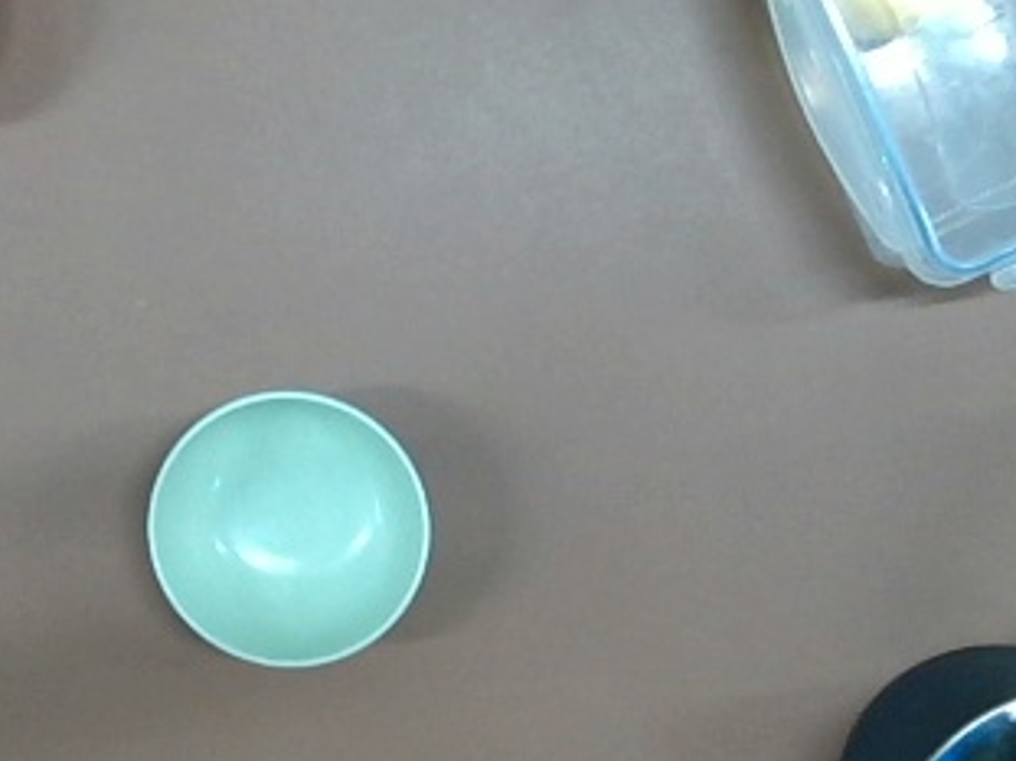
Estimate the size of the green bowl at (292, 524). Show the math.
True size ≈ 14.0 cm
Edge pixels: (148, 529), (429, 529)
Apparent size = 429 − 148 = 281 px
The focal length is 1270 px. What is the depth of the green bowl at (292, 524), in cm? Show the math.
Depth = focal length × true size / apparent size = 1270 × 14.0 / 281 = 63.3 cm
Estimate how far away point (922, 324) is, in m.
0.64
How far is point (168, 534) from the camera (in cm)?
63.5
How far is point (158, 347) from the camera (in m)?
0.65
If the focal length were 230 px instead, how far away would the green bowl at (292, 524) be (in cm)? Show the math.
Depth = focal length × true size / apparent size = 230 × 14.0 / 281 = 11.5 cm
